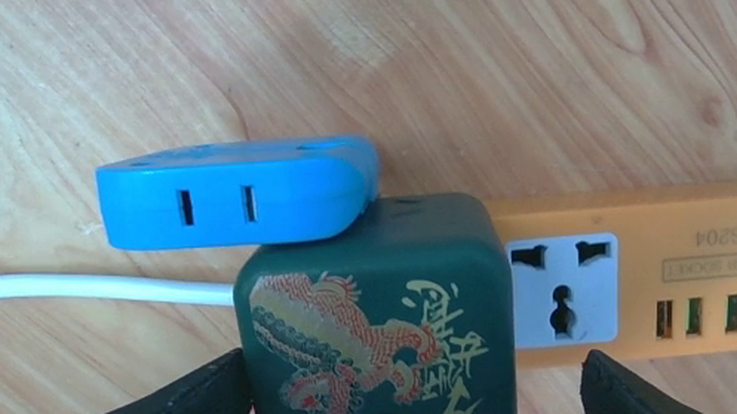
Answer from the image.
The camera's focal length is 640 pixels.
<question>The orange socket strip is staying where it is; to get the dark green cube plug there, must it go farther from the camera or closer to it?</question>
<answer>farther</answer>
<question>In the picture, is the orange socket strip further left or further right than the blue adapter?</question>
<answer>right</answer>
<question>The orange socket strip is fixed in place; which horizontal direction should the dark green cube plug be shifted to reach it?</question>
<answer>right</answer>
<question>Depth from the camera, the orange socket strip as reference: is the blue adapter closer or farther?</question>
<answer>closer</answer>
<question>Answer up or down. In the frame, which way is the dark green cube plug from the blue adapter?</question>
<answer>down</answer>
